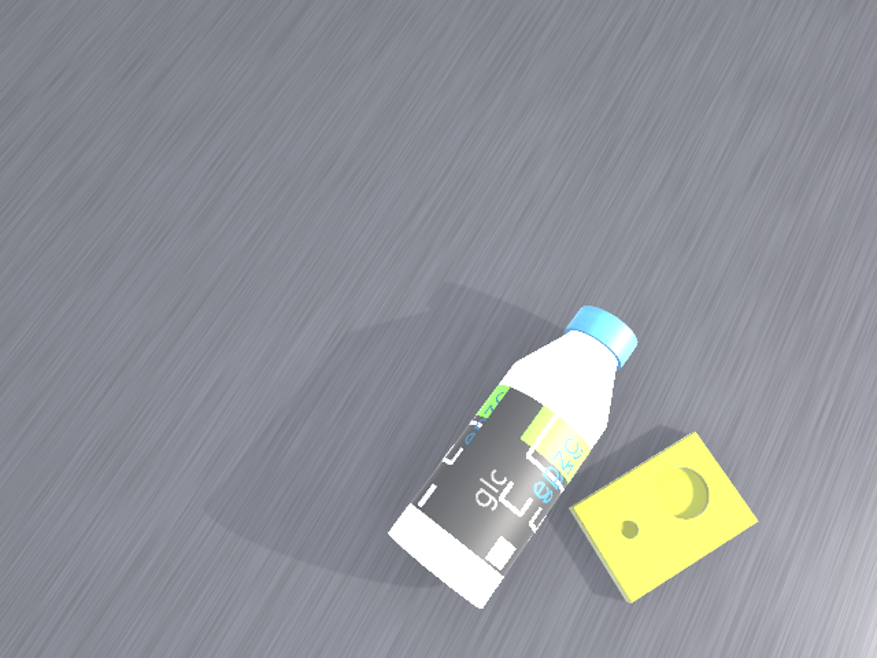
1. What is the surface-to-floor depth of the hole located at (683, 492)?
0.004 metres
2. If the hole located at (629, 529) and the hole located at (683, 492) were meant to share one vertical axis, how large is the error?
0.029 metres
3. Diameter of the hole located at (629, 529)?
0.008 metres
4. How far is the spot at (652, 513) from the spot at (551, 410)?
0.073 metres
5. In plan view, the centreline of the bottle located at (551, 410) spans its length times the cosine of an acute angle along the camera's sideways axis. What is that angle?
53 degrees
